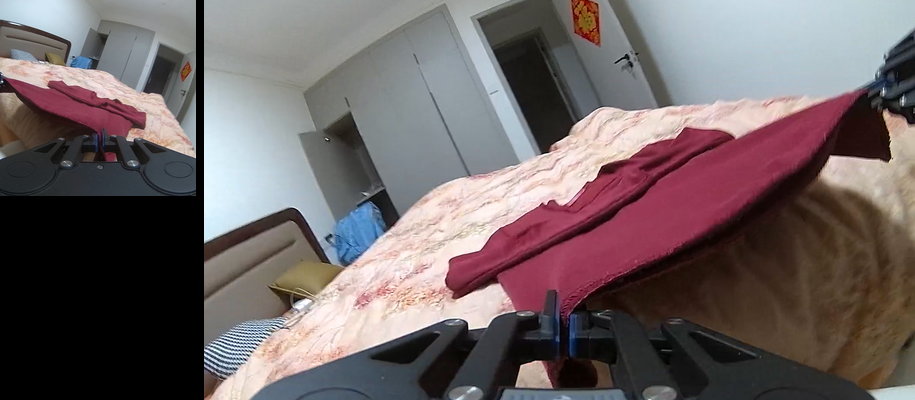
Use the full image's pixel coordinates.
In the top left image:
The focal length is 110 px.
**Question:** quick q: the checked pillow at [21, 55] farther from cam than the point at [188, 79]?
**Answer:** No.

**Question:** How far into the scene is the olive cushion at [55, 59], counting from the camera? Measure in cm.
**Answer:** ~195.2 cm.

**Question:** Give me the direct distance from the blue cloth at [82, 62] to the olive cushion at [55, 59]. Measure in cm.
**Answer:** ~113.4 cm.

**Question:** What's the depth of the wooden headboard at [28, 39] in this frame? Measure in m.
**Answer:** ~1.427 m.

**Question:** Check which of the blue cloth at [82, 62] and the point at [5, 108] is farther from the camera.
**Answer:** The blue cloth at [82, 62].

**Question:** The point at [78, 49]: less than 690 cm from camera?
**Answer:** Yes.

